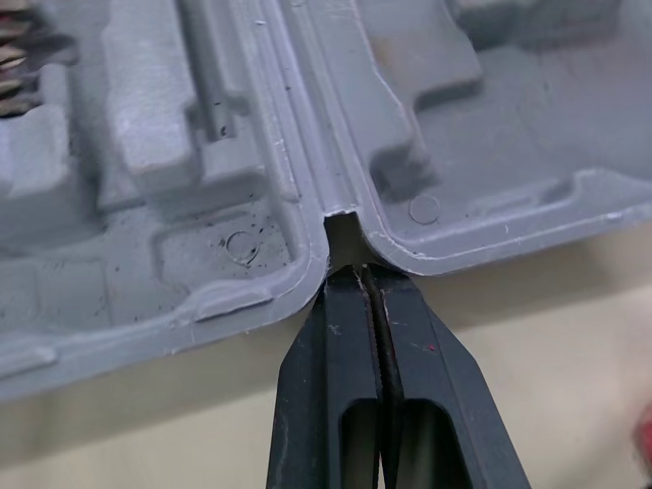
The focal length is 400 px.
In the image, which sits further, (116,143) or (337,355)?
(116,143)

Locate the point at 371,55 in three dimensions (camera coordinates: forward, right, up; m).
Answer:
(0.101, 0.011, 0.049)

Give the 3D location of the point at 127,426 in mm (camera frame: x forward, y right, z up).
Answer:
(87, -44, -40)

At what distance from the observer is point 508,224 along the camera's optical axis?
0.282 ft

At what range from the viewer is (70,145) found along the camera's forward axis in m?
0.097

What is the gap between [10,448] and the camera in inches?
3.29

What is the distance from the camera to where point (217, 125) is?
101mm

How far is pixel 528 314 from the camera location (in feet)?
0.323

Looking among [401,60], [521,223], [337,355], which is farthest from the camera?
[401,60]

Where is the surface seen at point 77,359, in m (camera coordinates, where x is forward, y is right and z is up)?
(0.079, -0.050, -0.023)

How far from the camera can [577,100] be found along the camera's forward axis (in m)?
0.119

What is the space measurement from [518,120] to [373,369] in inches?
3.61

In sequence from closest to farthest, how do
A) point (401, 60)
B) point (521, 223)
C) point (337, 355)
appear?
1. point (337, 355)
2. point (521, 223)
3. point (401, 60)

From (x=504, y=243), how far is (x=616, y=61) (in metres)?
0.083

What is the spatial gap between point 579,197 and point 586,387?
4.6 centimetres

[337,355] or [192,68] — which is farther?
[192,68]

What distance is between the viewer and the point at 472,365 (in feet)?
0.207

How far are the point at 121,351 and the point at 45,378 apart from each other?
15 millimetres

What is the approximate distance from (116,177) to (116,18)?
4.1 cm

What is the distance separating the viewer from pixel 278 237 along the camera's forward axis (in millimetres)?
99

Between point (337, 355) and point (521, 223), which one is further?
point (521, 223)

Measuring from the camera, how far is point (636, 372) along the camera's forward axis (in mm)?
98

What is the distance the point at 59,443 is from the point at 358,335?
71 millimetres
